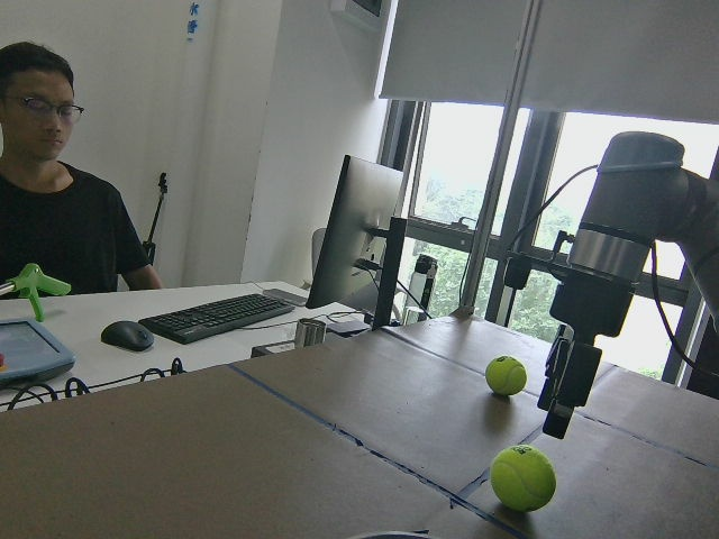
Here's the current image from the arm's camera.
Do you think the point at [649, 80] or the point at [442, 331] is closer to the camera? It's the point at [442, 331].
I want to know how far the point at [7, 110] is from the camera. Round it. 1.2 meters from the camera.
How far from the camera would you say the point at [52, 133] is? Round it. Its depth is about 1.3 meters.
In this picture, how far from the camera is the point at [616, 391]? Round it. Maybe 1.0 meters.
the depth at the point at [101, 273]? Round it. About 1.5 meters.
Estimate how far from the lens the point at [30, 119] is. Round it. Roughly 1.2 meters.
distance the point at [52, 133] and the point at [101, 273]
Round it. Just about 0.4 meters.
